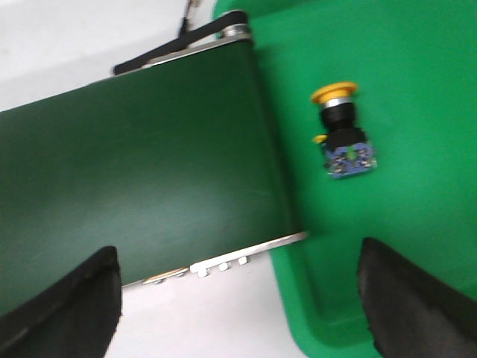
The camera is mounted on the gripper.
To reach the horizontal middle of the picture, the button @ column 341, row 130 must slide left.
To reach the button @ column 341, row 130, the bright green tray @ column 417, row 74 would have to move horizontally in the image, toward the left.
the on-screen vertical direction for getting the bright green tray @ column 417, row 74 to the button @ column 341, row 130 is down
